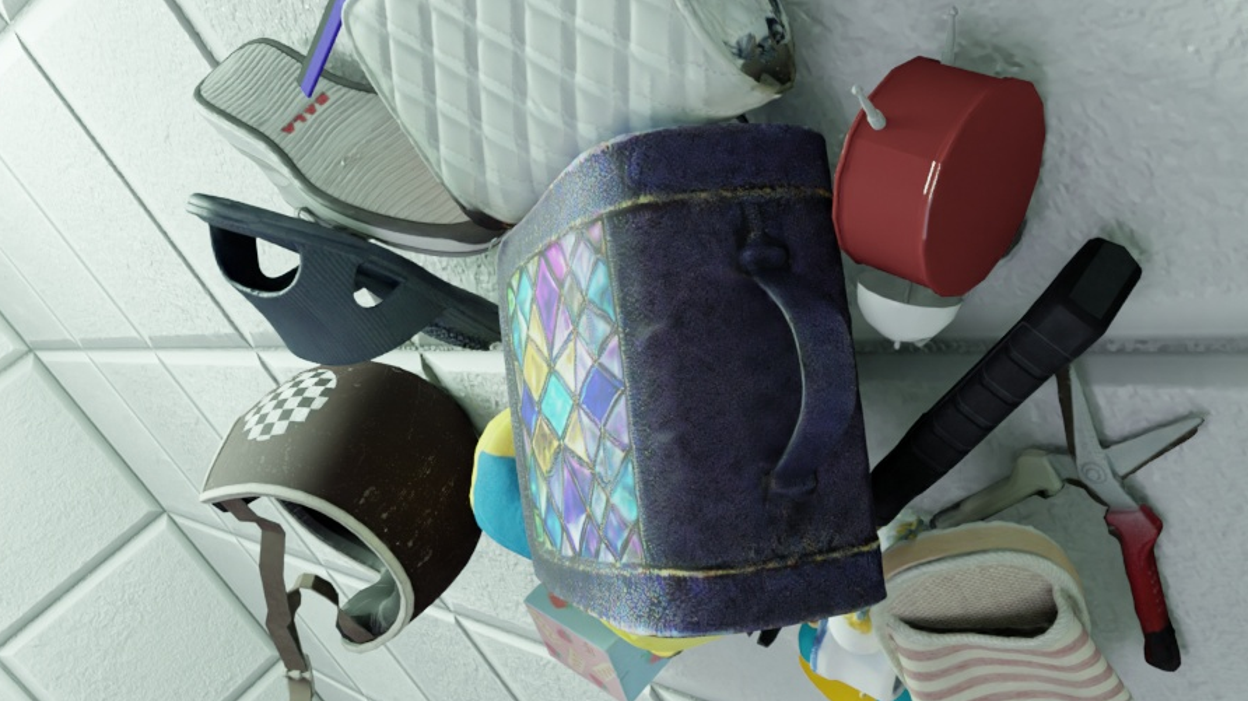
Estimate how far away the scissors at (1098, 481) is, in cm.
62.1
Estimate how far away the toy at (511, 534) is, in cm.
87.0
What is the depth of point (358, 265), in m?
0.78
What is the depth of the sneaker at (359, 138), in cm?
84.2
